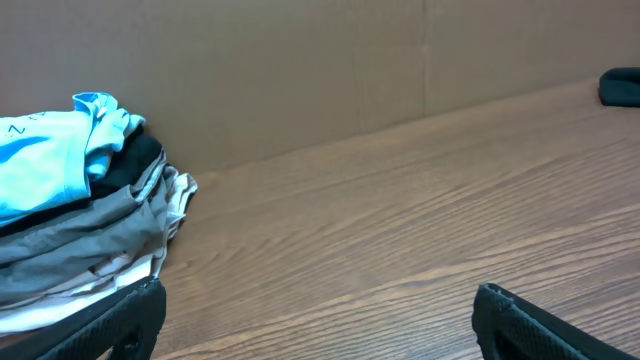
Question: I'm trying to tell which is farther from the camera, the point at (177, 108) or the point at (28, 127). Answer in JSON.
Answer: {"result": "point at (177, 108)"}

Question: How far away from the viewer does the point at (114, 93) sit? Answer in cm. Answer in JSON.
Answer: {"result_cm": 50.0}

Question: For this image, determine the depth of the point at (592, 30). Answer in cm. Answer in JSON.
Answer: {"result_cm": 68.1}

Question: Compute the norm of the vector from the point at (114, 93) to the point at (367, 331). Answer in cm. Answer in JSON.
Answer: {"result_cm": 50.1}

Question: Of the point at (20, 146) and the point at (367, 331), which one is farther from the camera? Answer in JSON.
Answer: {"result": "point at (20, 146)"}

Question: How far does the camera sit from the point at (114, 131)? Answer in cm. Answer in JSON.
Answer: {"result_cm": 39.4}

